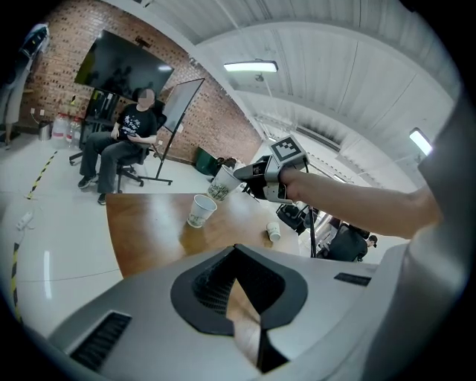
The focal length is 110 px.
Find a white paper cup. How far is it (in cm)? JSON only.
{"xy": [201, 210], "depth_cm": 30.8}
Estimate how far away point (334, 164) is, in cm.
375.0
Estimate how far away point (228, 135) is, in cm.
379.1
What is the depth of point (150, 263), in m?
0.171
